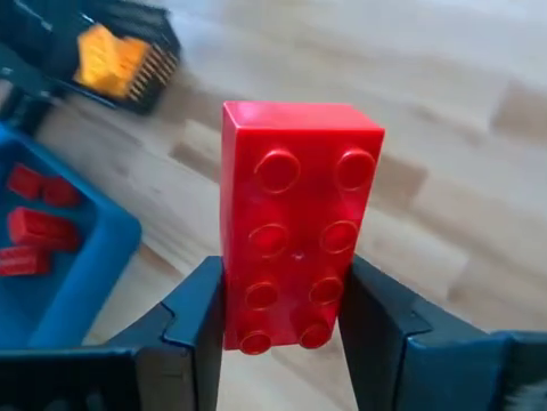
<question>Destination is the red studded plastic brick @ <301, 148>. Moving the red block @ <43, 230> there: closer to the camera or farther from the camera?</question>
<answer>Closer</answer>
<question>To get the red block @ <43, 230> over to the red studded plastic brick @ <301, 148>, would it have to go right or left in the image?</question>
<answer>Right</answer>
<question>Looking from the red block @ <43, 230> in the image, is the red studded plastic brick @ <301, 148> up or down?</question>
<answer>Up</answer>
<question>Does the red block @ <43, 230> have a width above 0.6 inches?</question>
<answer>Yes</answer>
